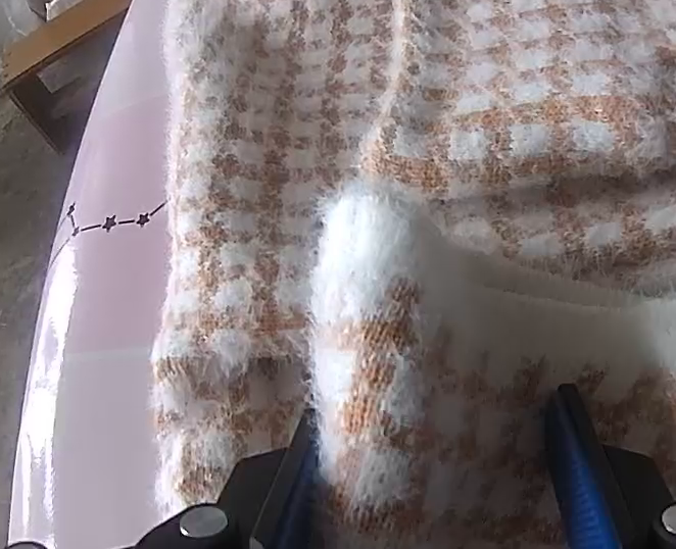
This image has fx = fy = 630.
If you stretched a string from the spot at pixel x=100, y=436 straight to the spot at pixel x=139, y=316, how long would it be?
3.6 cm
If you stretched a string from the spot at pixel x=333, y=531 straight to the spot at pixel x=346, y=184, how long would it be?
8.8 cm
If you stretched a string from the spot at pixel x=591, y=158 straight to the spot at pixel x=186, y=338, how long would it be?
9.6 cm
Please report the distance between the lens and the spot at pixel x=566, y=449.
9.5 cm
